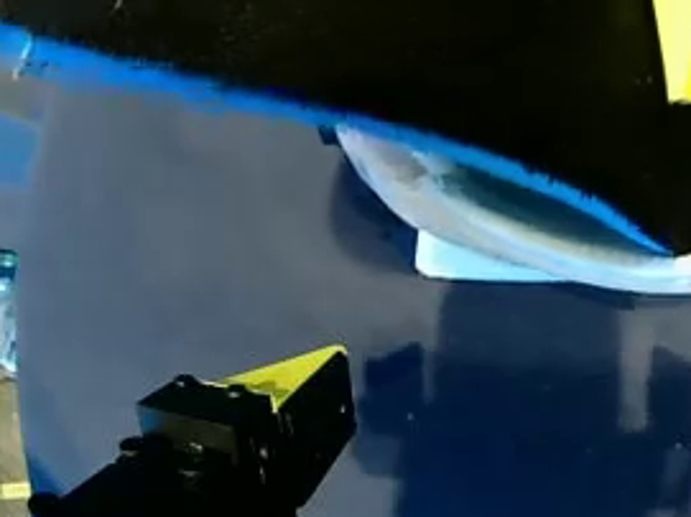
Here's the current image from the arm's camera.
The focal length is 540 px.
camera-nearest of the spot at pixel 434,100 and the spot at pixel 164,299:
the spot at pixel 434,100
measured depth of the spot at pixel 544,85:
0.068 metres
the spot at pixel 552,426 depth:
0.183 metres
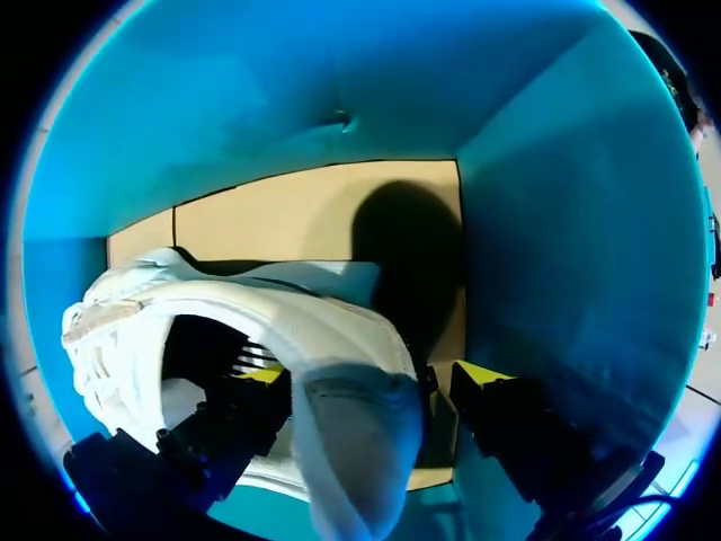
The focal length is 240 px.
camera-nearest of the spot at pixel 251,233 and the spot at pixel 491,129:
the spot at pixel 491,129
measured depth of the spot at pixel 355,266:
0.138 metres
the spot at pixel 207,268 depth:
0.136 metres
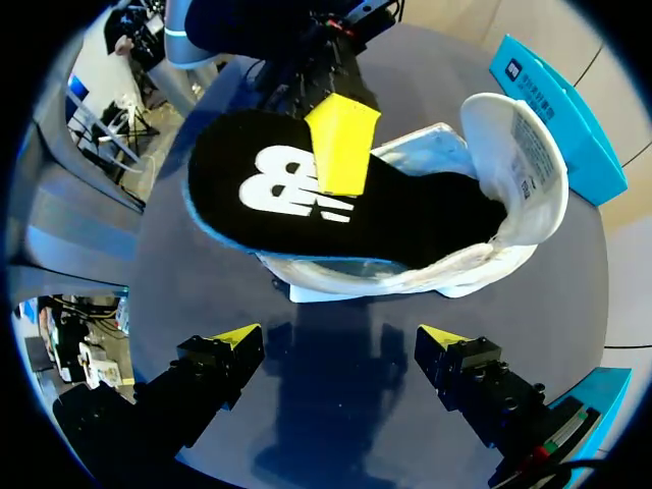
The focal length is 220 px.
camera-nearest of the spot at pixel 314,126 and the spot at pixel 349,421:
the spot at pixel 314,126
measured depth of the spot at pixel 337,139:
0.071 metres
the spot at pixel 379,333 depth:
0.187 metres
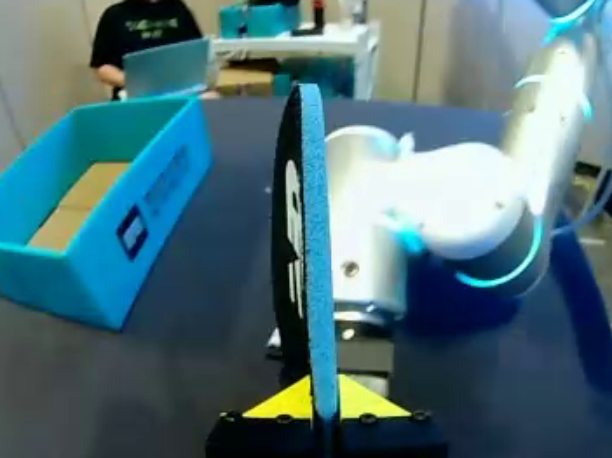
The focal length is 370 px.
camera-nearest of the spot at pixel 468,107 and the shoebox near 96,220:
the shoebox near 96,220
measured depth of the spot at pixel 154,56:
1.202 metres
the spot at pixel 316,235 depth:
0.097 metres
